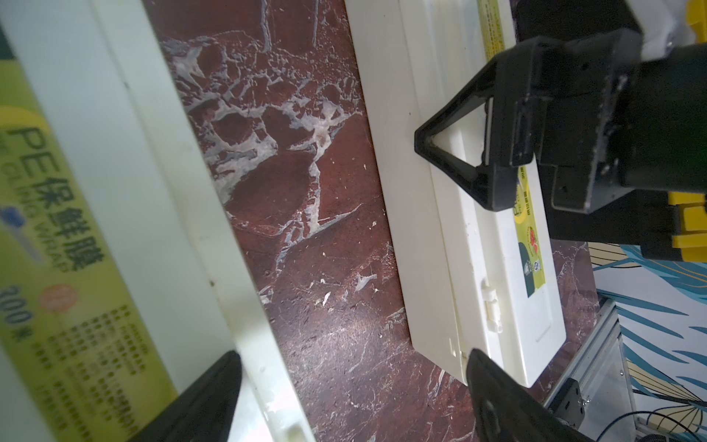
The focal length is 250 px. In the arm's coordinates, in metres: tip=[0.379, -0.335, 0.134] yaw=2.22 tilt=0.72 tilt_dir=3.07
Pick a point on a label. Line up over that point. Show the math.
Label: pixel (79, 347)
Going straight down, the gripper lands at: (280, 295)
Offset right in the image: about -0.083 m
Offset up in the image: about 0.013 m (as if seen from straight overhead; perspective puts the point's pixel below the landing spot)
Image right, in the arm's axes = (cos(yaw), sin(yaw)) = (cos(2.22), sin(2.22)) = (-0.605, 0.797)
Image up, in the arm's axes = (-sin(yaw), cos(yaw)) = (-0.797, -0.605)
Move = offset right * image right + offset up * image up = -0.083 * (-0.605, 0.797) + 0.013 * (-0.797, -0.605) = (0.040, -0.074) m
New position = tip + move = (0.379, -0.335) + (0.040, -0.074) = (0.419, -0.409) m
Distance to move = sqrt(0.040^2 + (-0.074)^2) = 0.084 m
Lined up before moving (within 0.02 m)? 0.084 >= 0.02, so no
